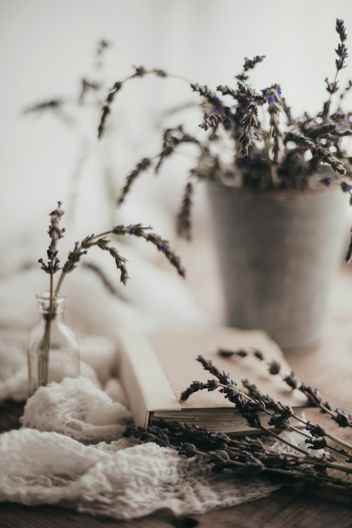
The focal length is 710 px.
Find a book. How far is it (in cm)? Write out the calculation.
Location: (180, 367)
Opposite edges: (120, 372), (304, 396)
Apparent size = sqrt((304 - 120)^2 + (396 - 372)^2) = 186 px
True size: about 15.7 cm
Distance = focal length * true size / apparent size = 710 * 15.7 / 186 = 59.9 cm
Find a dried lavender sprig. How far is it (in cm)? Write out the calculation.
Location: (115, 253)
Opposite edges: (68, 255), (169, 244)
Apparent size = sqrt((169 - 68)^2 + (255 - 244)^2) = 102 px
True size: about 7.9 cm
Distance = focal length * true size / apparent size = 710 * 7.9 / 102 = 55.0 cm
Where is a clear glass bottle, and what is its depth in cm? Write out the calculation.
Location: (52, 346)
Opposite edges: (48, 383), (53, 297)
Apparent size = sqrt((53 - 48)^2 + (383 - 297)^2) = 86 px
True size: about 7.0 cm
Distance = focal length * true size / apparent size = 710 * 7.0 / 86 = 57.8 cm
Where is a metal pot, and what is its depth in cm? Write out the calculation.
Location: (278, 257)
Opposite edges: (274, 190), (285, 347)
Apparent size = sqrt((285 - 274)^2 + (347 - 190)^2) = 157 px
True size: about 15.8 cm
Distance = focal length * true size / apparent size = 710 * 15.8 / 157 = 71.5 cm
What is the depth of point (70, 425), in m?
0.548
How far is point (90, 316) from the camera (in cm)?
71.0
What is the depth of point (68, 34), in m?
0.915
